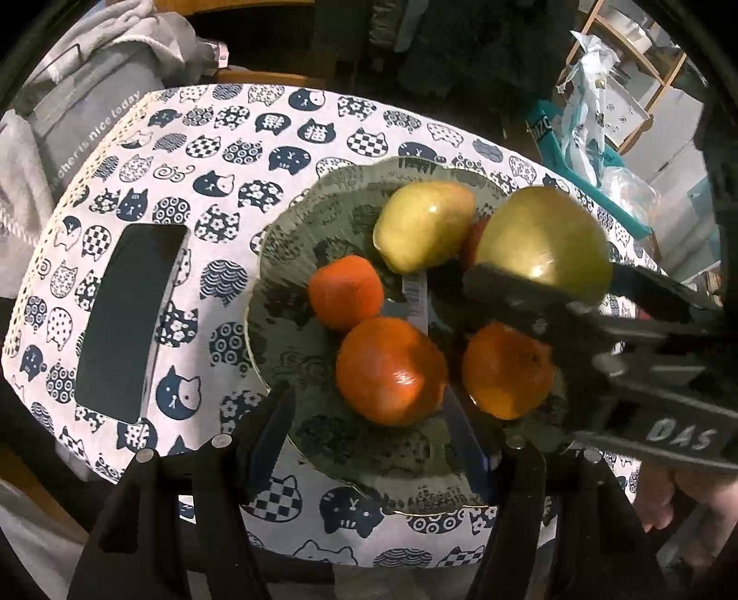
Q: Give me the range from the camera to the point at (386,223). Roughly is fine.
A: The depth is 18 cm.
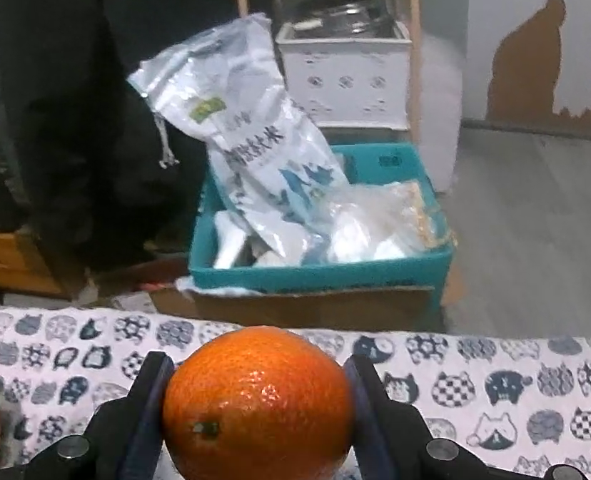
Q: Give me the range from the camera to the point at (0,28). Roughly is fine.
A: The depth is 47 cm.
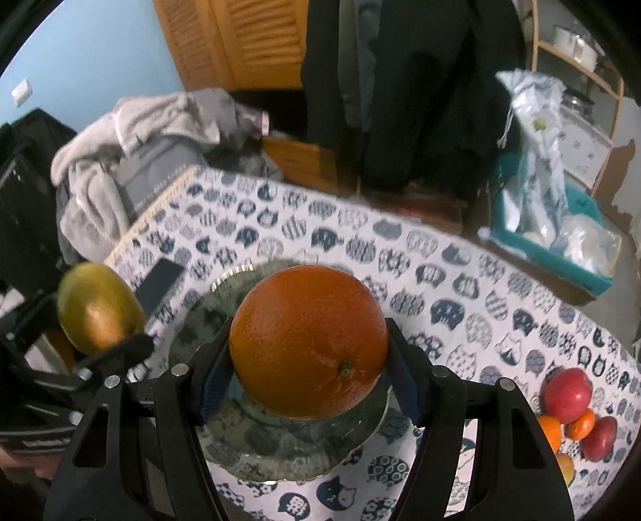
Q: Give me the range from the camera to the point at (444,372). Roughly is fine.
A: The depth is 7 cm.
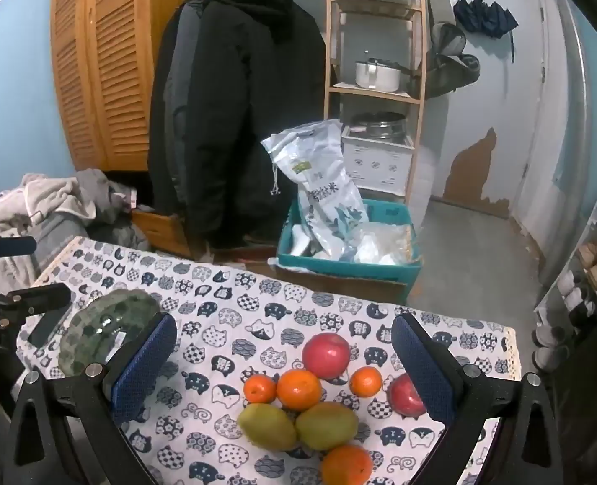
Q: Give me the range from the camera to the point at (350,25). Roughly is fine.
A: The depth is 72 cm.
